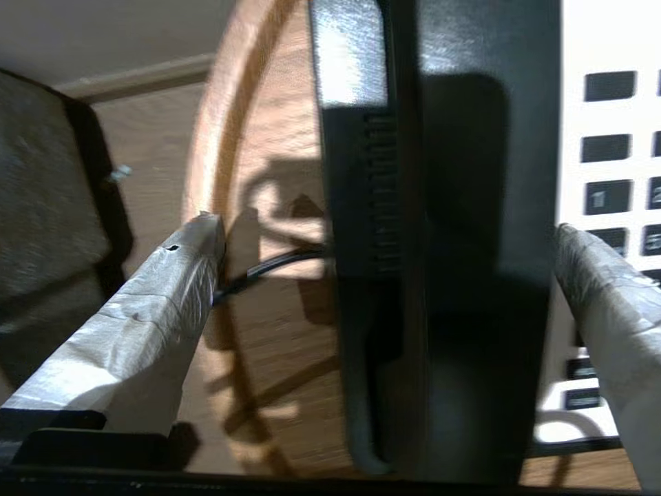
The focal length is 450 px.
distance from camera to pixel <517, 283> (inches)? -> Its depth is about 4.6 inches.
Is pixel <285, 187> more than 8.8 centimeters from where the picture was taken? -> yes
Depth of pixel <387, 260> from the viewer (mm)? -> Roughly 135 millimeters.
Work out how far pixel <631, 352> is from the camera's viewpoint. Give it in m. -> Roughly 0.090 meters.
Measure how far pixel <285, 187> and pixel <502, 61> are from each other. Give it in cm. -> roughly 9.2 centimeters
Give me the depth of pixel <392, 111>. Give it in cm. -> About 12.4 centimeters.
